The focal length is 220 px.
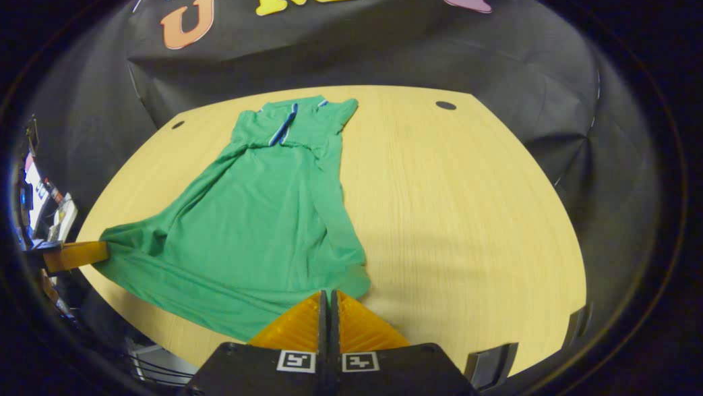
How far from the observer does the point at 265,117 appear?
0.433 meters

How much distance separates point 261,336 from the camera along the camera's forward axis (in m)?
0.074

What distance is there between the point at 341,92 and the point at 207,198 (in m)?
0.465

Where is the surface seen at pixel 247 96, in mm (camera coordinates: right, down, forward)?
(-372, -434, 652)

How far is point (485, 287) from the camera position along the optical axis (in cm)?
18.2

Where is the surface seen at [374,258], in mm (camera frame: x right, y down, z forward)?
(25, 71, 216)

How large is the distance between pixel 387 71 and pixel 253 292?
0.686 metres

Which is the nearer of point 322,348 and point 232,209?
point 322,348

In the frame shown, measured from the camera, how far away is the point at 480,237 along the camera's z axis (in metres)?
0.224

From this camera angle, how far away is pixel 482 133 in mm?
377

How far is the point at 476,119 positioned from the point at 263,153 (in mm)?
477

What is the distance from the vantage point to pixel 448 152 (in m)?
0.333

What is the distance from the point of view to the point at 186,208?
0.250m

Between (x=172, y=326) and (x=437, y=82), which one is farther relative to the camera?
(x=437, y=82)

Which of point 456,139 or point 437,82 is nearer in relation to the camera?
point 456,139

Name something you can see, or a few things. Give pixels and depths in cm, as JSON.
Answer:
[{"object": "collar", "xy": [283, 127], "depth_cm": 37.5}]

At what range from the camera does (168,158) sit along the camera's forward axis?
0.373 m

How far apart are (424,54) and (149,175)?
32.06 inches
